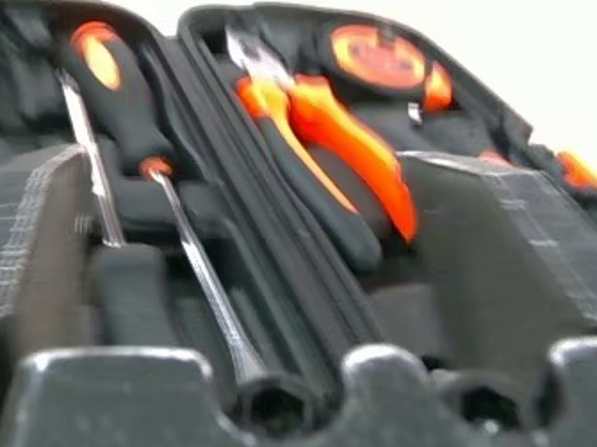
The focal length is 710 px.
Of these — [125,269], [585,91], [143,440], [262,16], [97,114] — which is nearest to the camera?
[143,440]

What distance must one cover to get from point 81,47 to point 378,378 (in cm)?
24.0

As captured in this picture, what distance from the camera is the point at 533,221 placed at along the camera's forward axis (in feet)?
0.254

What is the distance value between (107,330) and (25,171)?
99 mm

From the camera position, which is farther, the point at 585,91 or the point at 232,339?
the point at 585,91

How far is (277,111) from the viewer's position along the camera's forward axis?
0.263 m

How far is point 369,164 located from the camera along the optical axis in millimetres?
254

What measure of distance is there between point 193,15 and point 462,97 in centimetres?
12.9

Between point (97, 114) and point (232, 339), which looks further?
point (97, 114)

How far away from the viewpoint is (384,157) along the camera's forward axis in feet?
0.829

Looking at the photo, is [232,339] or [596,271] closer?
[596,271]

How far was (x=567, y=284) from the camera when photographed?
70mm

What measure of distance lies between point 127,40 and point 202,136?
0.074m

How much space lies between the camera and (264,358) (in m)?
0.187

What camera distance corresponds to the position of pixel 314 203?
0.755 ft

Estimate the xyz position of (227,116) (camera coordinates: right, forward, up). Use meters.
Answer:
(-0.026, 0.258, 0.040)

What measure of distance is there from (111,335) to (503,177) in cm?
11.7

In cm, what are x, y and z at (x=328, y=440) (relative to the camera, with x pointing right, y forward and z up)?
(0.2, 5.6, -1.6)

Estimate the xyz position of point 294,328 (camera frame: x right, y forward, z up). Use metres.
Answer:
(-0.001, 0.192, -0.027)

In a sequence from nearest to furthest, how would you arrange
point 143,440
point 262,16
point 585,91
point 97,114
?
point 143,440
point 97,114
point 262,16
point 585,91

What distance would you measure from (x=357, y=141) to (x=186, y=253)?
8.4cm

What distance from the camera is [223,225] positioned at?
21.6 centimetres

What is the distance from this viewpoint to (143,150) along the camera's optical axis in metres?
0.232
